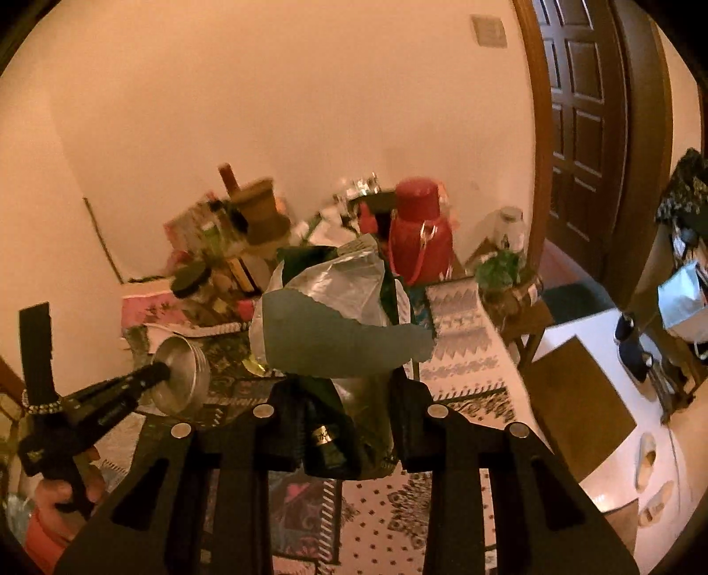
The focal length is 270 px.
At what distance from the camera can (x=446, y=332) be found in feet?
1.20

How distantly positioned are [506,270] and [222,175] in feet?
2.16

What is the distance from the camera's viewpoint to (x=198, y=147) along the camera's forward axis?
21.11 inches

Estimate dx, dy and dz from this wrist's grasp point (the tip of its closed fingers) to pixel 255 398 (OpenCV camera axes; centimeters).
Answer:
(-13.9, 12.4, 23.9)

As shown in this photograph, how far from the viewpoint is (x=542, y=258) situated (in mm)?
1276

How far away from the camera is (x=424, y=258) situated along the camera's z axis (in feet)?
1.21

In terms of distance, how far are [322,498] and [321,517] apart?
0.081 ft

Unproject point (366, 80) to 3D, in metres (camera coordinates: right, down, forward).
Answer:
(0.041, -0.458, 0.454)

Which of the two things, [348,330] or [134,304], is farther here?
[134,304]

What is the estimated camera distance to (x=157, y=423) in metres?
0.35

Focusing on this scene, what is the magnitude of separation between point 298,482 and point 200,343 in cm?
32.3

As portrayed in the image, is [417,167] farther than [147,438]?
Yes

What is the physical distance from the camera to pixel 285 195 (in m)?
0.63

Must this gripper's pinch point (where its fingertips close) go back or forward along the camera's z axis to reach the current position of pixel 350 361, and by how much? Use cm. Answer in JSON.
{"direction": "back", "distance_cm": 4.3}

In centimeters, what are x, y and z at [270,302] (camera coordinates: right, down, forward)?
(-2.4, 0.3, 8.4)

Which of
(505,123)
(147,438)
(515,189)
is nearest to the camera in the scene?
(147,438)

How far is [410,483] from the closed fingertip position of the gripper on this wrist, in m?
0.21

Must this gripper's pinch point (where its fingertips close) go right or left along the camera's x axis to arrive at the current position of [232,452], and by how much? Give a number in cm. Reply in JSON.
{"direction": "left", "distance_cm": 3.3}

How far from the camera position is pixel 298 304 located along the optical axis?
0.08m

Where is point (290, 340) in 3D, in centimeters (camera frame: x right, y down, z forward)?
(-1.8, 1.6, 8.4)

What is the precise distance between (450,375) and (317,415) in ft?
0.90

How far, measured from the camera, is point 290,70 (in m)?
0.43

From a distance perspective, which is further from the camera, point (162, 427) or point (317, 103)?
point (317, 103)

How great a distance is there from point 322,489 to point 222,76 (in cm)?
78.5

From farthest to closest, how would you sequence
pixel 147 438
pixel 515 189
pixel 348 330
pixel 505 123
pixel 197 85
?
1. pixel 515 189
2. pixel 505 123
3. pixel 197 85
4. pixel 147 438
5. pixel 348 330

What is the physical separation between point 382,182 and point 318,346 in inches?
23.91

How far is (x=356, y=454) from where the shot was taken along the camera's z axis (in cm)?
9.1
